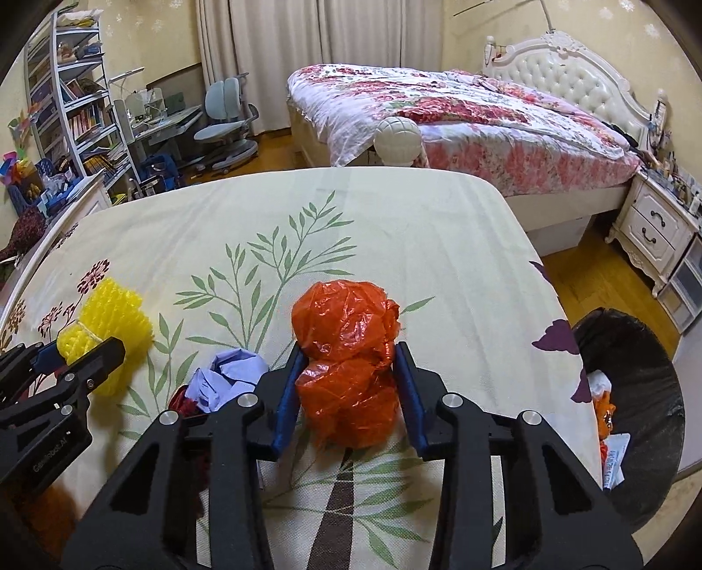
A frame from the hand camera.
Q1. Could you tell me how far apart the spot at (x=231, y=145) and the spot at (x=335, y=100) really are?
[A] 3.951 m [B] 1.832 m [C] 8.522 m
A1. [B] 1.832 m

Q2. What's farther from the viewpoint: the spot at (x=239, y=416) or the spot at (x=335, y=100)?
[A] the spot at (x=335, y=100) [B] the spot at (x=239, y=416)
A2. [A] the spot at (x=335, y=100)

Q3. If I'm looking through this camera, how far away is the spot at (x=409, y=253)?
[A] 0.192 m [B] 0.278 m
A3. [A] 0.192 m

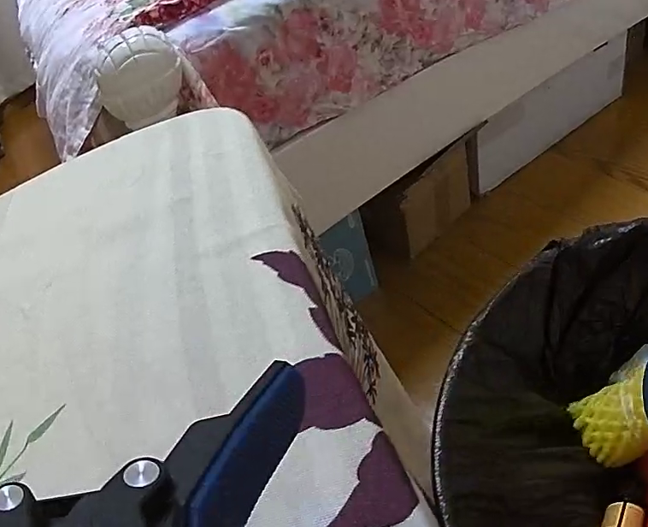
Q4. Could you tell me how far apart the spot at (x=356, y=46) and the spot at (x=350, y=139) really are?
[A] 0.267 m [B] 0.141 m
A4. [B] 0.141 m

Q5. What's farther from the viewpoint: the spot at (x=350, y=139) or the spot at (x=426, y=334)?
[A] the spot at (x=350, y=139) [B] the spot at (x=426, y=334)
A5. [B] the spot at (x=426, y=334)

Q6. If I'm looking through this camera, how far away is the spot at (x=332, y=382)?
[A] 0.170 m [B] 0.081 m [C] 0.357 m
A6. [A] 0.170 m

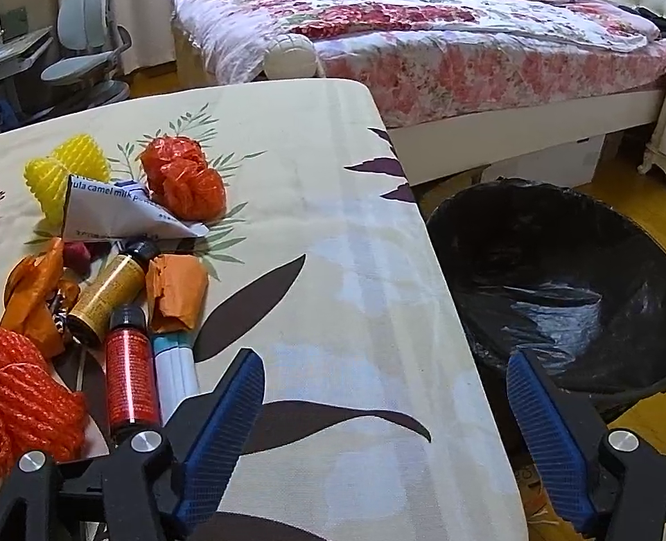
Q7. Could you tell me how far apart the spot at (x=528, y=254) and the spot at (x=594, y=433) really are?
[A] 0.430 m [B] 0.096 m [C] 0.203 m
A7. [A] 0.430 m

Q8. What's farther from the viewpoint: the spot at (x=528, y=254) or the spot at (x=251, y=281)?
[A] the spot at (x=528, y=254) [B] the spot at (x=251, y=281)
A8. [A] the spot at (x=528, y=254)

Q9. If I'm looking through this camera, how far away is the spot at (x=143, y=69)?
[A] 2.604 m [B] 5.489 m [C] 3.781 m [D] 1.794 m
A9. [A] 2.604 m

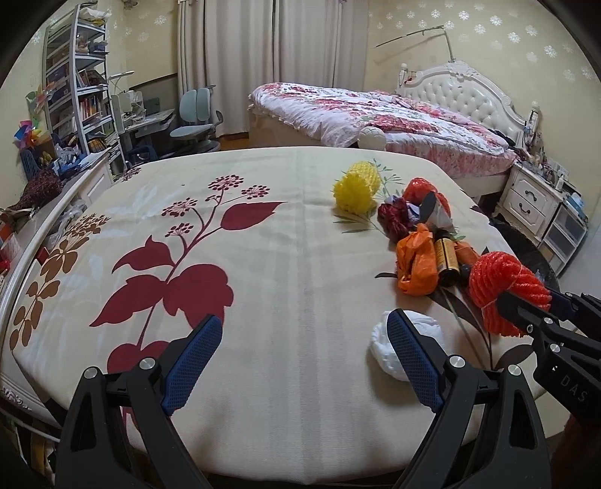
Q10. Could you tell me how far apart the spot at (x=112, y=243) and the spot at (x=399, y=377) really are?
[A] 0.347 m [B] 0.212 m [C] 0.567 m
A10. [A] 0.347 m

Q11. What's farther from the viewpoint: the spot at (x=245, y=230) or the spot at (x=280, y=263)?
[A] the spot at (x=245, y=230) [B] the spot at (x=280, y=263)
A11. [A] the spot at (x=245, y=230)

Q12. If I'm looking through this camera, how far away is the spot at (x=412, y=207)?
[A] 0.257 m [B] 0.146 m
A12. [A] 0.257 m

